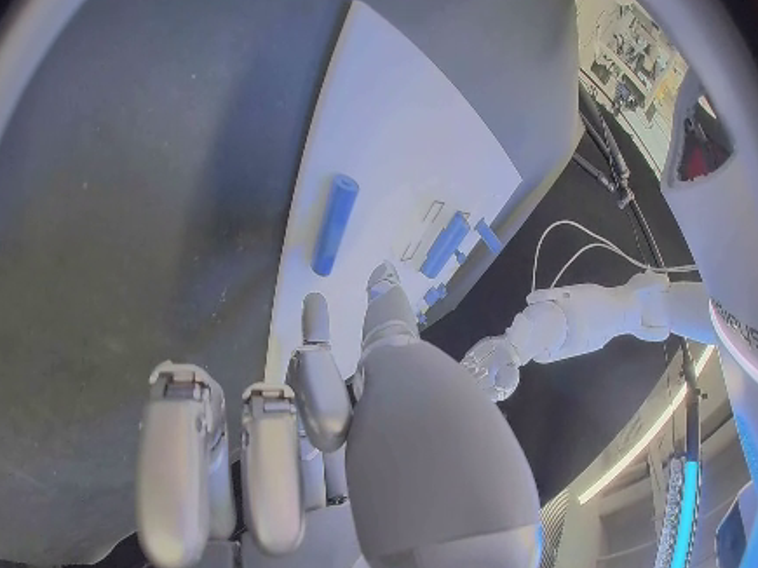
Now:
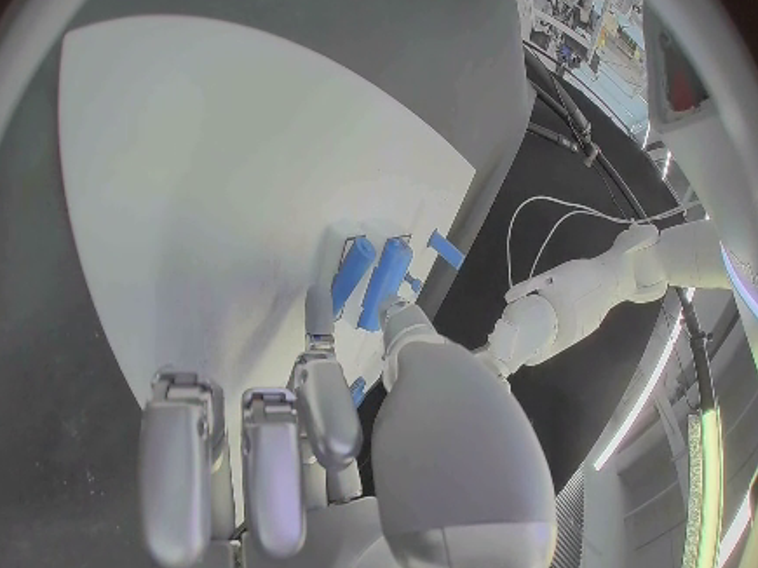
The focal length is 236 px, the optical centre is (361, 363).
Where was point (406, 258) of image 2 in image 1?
[464, 231]
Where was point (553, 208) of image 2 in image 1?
[581, 235]
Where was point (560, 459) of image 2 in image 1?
[552, 467]
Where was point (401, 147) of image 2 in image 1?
[479, 149]
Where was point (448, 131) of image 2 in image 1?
[509, 145]
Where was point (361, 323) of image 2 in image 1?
[422, 269]
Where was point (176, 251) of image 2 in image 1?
[365, 156]
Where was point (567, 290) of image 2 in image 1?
[580, 307]
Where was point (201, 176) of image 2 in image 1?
[392, 123]
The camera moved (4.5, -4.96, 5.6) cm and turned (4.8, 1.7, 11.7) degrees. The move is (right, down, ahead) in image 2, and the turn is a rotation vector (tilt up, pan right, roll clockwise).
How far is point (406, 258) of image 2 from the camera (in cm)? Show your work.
Match in image 1: (464, 231)
Lens distortion: too large to triangulate
Estimated depth ≈ 16.5 cm
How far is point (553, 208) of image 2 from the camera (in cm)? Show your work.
Match in image 1: (581, 235)
Lens distortion: too large to triangulate
Estimated depth ≈ 48.5 cm
